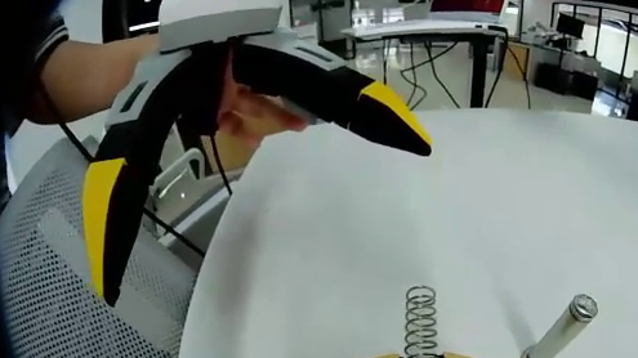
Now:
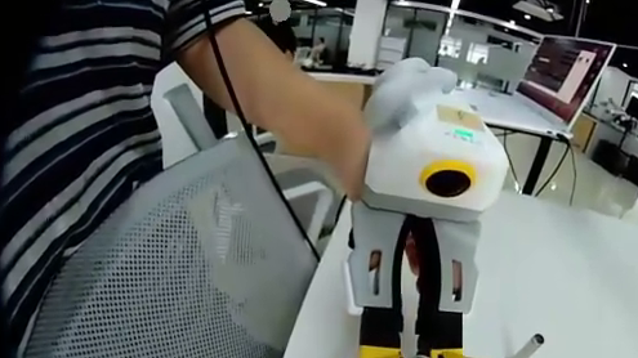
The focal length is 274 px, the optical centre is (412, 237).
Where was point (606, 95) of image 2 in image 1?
[532, 20]
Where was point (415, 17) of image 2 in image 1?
out of view
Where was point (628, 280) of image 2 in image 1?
[637, 173]
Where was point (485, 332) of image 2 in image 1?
[471, 307]
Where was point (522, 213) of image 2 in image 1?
[478, 125]
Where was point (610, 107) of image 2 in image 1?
[539, 31]
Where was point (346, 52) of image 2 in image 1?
hidden
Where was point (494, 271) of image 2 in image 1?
[457, 200]
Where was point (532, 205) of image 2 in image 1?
[487, 114]
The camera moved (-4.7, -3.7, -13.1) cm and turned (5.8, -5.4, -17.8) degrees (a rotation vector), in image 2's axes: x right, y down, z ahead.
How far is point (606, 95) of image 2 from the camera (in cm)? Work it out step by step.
In image 1: (532, 20)
Lens distortion: too large to triangulate
Depth ≈ 383.6 cm
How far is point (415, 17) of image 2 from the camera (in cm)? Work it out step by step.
In image 1: out of view, so can't triangulate
Depth ≈ 393.2 cm
